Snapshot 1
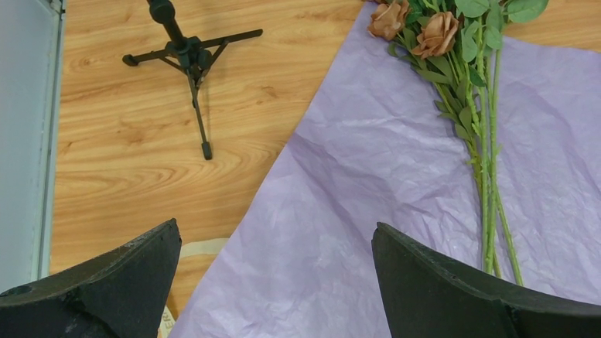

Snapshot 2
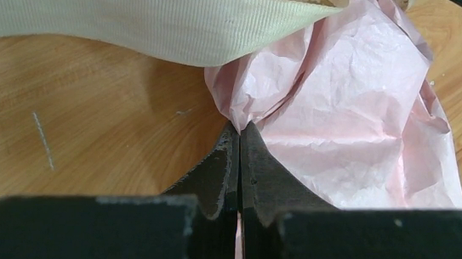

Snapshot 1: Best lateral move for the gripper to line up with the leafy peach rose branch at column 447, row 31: right.
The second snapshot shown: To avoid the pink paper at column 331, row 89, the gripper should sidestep left.
